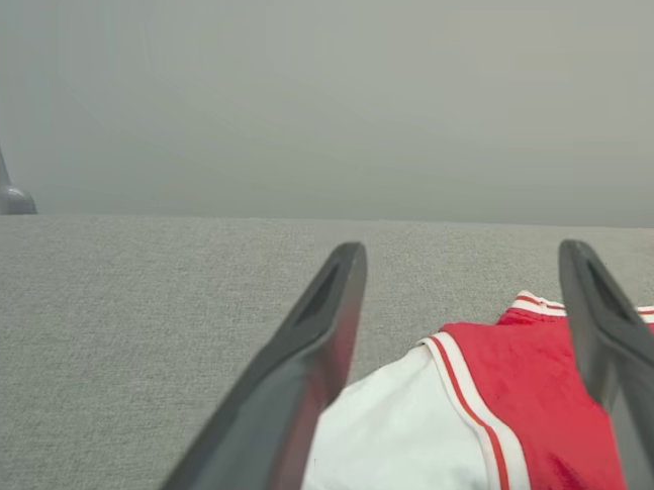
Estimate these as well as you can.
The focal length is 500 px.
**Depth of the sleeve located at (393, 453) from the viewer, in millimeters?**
217

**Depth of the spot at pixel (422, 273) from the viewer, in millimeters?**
367

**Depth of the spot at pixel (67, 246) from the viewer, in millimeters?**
401

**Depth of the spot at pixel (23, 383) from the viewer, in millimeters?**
285

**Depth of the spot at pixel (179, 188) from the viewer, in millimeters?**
697

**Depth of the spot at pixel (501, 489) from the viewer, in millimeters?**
192

